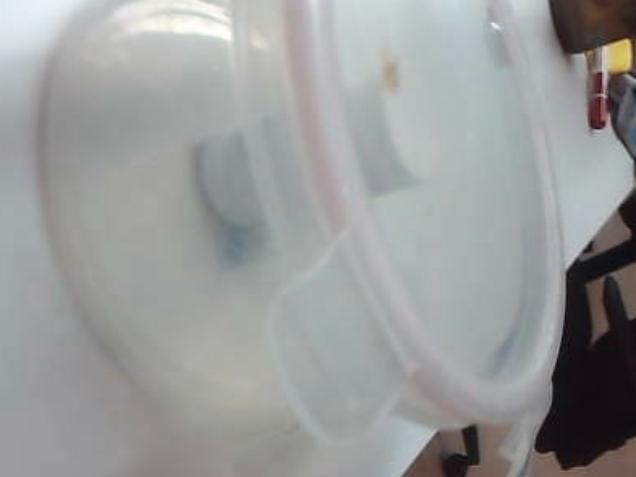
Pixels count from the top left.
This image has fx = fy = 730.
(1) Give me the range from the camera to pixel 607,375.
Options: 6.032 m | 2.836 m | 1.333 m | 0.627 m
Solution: 1.333 m
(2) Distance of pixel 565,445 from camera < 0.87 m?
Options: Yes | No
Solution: No
